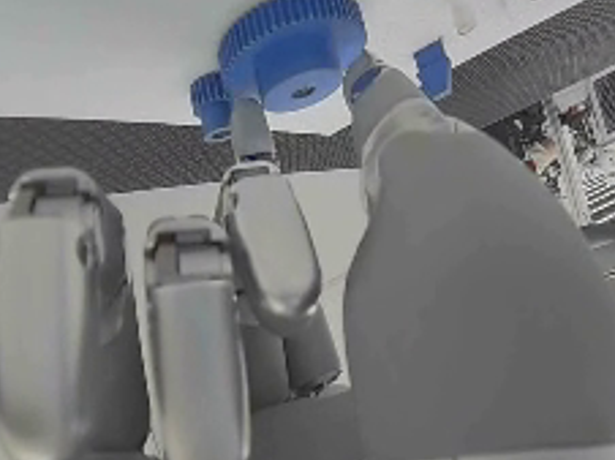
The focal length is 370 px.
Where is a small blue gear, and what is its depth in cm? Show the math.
Position in the image: (289, 53)
Edge pixels: (221, 75), (363, 27)
Apparent size = √((363 − 221)² + (75 − 27)²) = 150 px
Physical size ≈ 5.8 cm
Distance from the camera = focal length × physical size / apparent size = 370 × 5.8 / 150 = 14.3 cm
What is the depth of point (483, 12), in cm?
19.6
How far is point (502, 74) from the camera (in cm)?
36.6
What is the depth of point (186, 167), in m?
0.30
